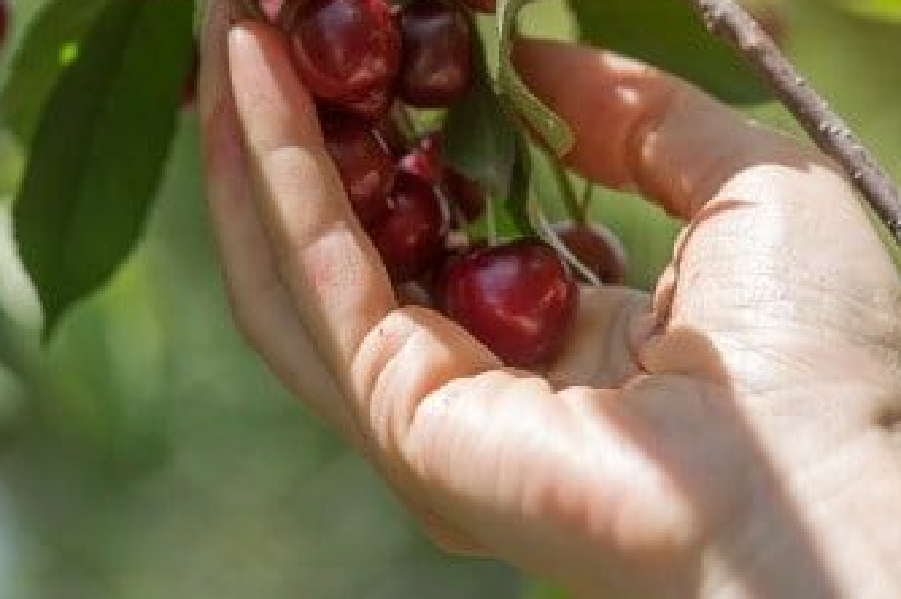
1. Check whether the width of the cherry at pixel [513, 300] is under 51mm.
yep
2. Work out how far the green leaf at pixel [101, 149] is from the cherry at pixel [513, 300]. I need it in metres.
around 0.100m
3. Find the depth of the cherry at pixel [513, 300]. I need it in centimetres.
around 54.8cm
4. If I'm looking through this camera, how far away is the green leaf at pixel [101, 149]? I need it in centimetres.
around 61.8cm
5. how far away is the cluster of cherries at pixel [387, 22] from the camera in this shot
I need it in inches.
around 21.2in
